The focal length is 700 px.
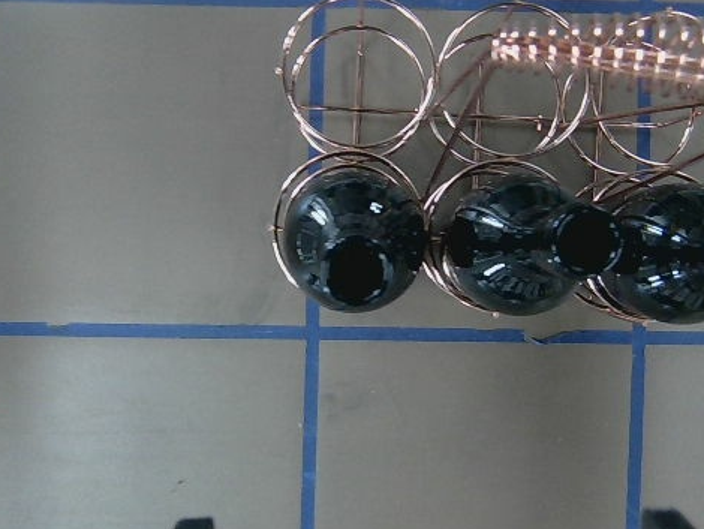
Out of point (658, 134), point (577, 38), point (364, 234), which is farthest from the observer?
point (658, 134)

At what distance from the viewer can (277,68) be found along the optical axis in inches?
19.86

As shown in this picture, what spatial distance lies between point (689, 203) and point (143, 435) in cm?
39.1

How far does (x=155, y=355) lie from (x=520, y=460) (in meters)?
0.277

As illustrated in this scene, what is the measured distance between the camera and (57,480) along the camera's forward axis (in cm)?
50.8

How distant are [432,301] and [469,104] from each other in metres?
0.145

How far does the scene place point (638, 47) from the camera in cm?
17.8

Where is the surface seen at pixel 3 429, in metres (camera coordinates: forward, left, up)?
(0.508, 0.251, -0.119)

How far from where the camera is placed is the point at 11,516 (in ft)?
1.668

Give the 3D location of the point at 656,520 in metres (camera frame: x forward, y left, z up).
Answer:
(0.136, -0.060, -0.051)

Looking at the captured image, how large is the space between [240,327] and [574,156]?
271 millimetres

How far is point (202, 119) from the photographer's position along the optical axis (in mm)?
505

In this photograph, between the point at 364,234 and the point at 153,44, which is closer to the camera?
the point at 364,234

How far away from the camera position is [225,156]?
19.88 inches

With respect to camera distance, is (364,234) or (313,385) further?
(313,385)

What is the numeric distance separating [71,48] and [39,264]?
15.6 cm

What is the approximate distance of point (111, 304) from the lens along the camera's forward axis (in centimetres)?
50.7

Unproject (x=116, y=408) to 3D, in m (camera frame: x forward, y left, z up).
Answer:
(0.507, 0.170, -0.104)

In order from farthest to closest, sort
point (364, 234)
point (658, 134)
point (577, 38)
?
point (658, 134) → point (364, 234) → point (577, 38)

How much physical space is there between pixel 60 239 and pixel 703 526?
0.515 m

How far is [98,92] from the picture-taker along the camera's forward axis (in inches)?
19.89

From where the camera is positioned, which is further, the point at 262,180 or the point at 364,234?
the point at 262,180

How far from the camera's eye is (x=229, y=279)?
506 mm
